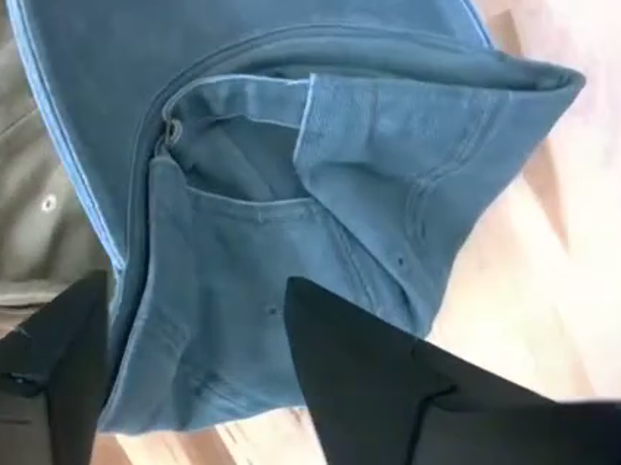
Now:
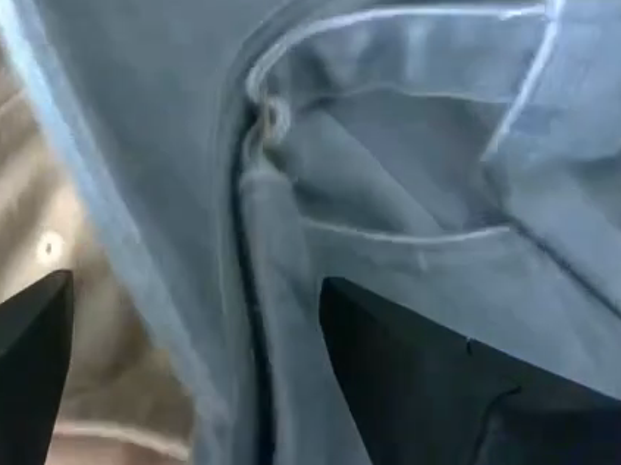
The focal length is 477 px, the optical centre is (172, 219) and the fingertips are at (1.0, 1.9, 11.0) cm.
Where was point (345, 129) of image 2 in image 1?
[227, 140]
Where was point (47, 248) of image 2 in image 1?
[47, 203]
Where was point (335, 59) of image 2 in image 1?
[213, 99]
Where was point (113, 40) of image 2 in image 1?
[89, 86]
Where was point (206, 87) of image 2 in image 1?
[142, 112]
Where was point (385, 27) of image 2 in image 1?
[235, 84]
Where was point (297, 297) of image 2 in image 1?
[175, 224]
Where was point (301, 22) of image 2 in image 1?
[201, 77]
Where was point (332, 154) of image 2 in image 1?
[218, 154]
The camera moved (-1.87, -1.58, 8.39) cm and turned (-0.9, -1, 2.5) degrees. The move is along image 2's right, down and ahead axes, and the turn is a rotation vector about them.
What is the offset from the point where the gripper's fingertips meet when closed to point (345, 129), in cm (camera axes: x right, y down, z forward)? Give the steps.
In image 1: (227, 140)
Lens distortion: small
Corrected for the turn = (227, 140) rotated by (0.9, 1, -2.5) degrees = (232, 130)
Disparity in x = 232 - 345 = -113 px
Pixels from centre = 232 - 172 = 60 px
Depth = (focal length * move right - pixels from centre * move ahead) / disparity = (477 * (-1.87) - 60 * 8.39) / (-113) = (-891.99 - 503.4) / (-113) = -1395.39 / (-113) = 12.3 cm
Right of the camera = (x - centre x) * depth / focal length = (345 - 172) * 12.3 / 477 = 4.5 cm
Down from the camera = (y - centre y) * depth / focal length = (129 - 219) * 12.3 / 477 = -2.3 cm
Offset = (right, down, depth) - fingertips = (4.5, -2.3, 12.3) - (1.0, 1.9, 11.0) = (3.5, -4.2, 1.3) cm
Would closing now pinch that exact spot? no
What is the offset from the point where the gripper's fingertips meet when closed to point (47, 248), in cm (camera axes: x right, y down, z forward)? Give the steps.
In image 1: (47, 203)
Lens distortion: small
Corrected for the turn = (47, 203) rotated by (0.9, 1, -2.5) degrees = (55, 201)
Disparity in y = 201 - 248 = -47 px
Pixels from centre = 201 - 219 = -18 px
Depth = (focal length * move down - pixels from centre * move ahead) / disparity = (477 * (-1.58) - (-18) * 8.39) / (-47) = (-753.66 - (-151.02)) / (-47) = -602.64 / (-47) = 12.8 cm
Right of the camera = (x - centre x) * depth / focal length = (47 - 172) * 12.8 / 477 = -3.4 cm
Down from the camera = (y - centre y) * depth / focal length = (248 - 219) * 12.8 / 477 = 0.8 cm
Offset = (right, down, depth) - fingertips = (-3.4, 0.8, 12.8) - (1.0, 1.9, 11.0) = (-4.4, -1.1, 1.8) cm
Would closing now pinch that exact spot? no
